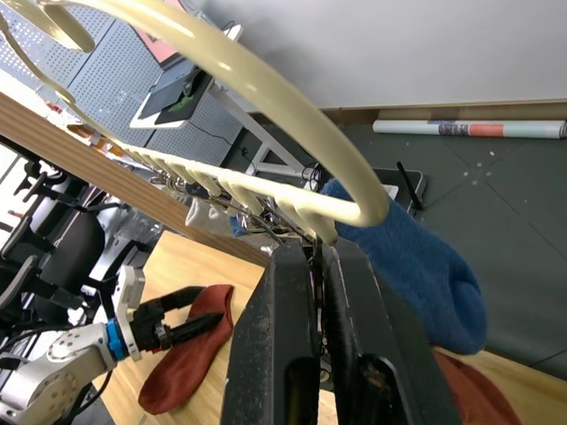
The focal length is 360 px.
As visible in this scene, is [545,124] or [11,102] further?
[545,124]

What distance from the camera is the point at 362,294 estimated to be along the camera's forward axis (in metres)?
0.07

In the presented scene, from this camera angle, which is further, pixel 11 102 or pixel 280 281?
pixel 11 102

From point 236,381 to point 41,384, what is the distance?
389 mm

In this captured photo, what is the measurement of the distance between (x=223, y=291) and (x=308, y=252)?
15.93 inches

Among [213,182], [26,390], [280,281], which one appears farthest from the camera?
[26,390]

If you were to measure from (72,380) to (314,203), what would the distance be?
0.41m

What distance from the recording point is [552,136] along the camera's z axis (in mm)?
938

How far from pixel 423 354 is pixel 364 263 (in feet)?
0.07

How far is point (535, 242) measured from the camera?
2.873ft

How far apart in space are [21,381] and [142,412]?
0.17 m

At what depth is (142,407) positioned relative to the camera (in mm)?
454

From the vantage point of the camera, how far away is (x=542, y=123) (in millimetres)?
952

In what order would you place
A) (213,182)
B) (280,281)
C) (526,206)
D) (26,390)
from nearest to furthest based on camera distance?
(280,281) → (213,182) → (26,390) → (526,206)

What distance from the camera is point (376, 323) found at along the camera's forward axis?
0.06 meters

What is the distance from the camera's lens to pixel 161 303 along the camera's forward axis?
454mm

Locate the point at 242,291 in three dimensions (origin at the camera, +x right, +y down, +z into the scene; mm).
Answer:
(-54, 104, 474)

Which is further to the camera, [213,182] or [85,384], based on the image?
[85,384]

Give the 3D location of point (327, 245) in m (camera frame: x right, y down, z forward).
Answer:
(0.011, 0.008, 0.086)

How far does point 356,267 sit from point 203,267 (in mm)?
512

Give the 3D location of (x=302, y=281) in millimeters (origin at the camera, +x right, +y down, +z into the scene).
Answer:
(4, 14, 72)

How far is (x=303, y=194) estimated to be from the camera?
88 mm

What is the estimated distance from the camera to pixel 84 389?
0.41m
